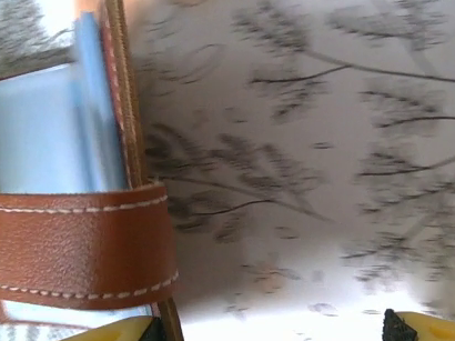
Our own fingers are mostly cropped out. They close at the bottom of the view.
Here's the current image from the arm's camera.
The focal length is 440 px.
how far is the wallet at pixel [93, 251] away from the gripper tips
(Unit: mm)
Around 42 mm.

